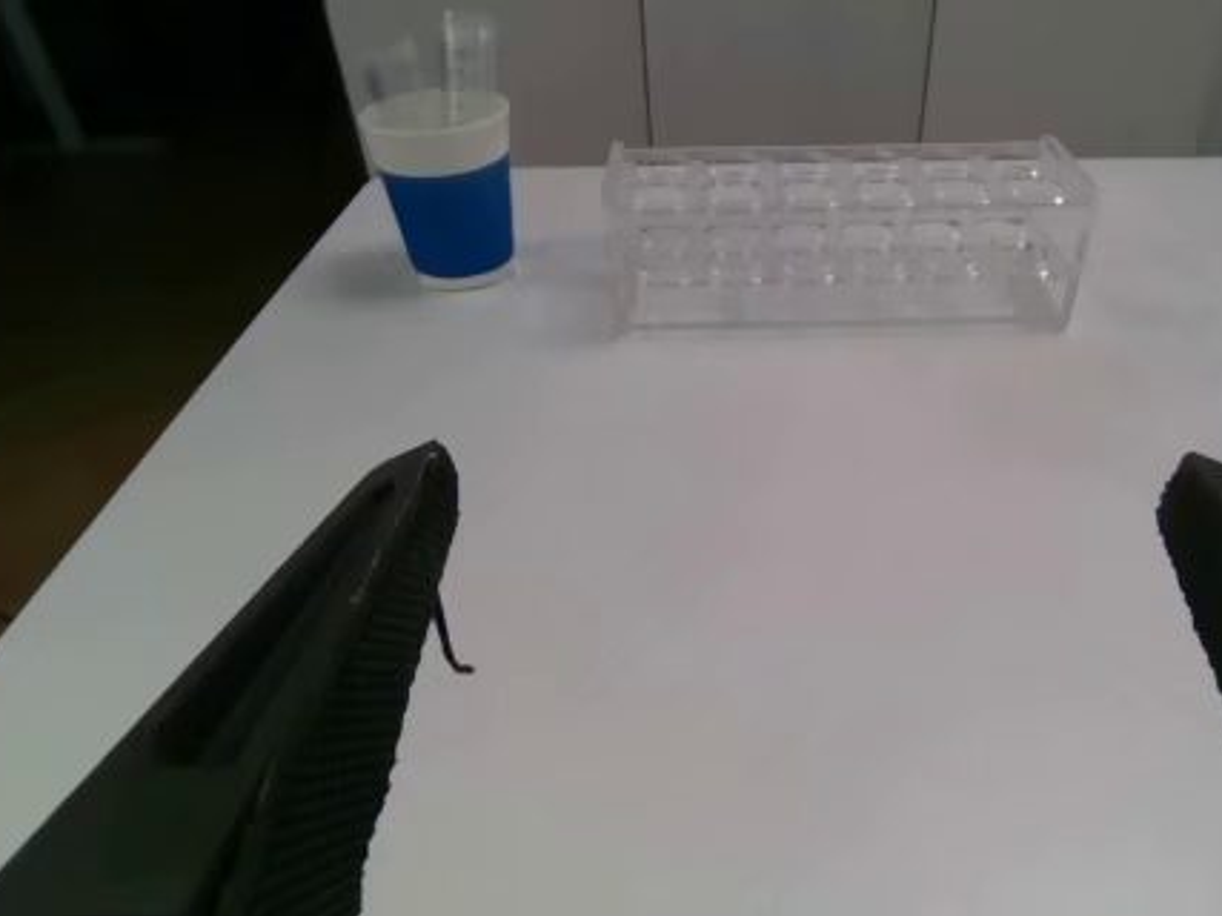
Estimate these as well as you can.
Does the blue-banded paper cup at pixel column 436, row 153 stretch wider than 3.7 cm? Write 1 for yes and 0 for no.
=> 1
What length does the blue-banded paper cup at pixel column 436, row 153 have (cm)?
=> 10.3 cm.
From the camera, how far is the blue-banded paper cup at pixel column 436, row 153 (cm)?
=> 46.9 cm.
